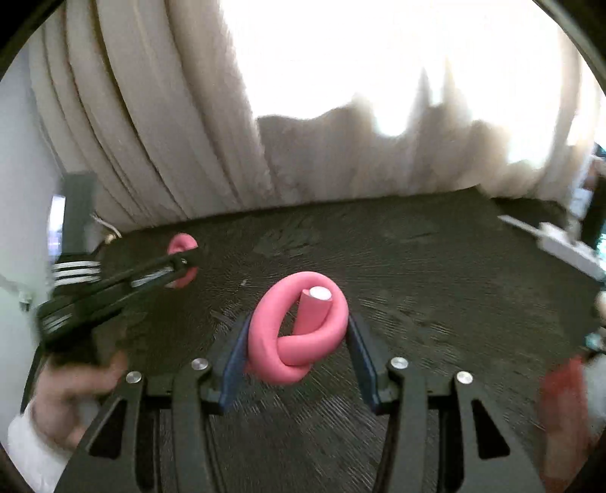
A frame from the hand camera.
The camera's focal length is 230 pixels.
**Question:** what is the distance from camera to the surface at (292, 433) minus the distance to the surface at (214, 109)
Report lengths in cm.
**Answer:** -11.6cm

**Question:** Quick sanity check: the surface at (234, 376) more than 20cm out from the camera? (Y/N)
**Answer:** N

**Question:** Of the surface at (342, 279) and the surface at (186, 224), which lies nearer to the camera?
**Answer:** the surface at (342, 279)

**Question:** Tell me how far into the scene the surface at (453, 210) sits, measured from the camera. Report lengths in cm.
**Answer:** 29.9cm

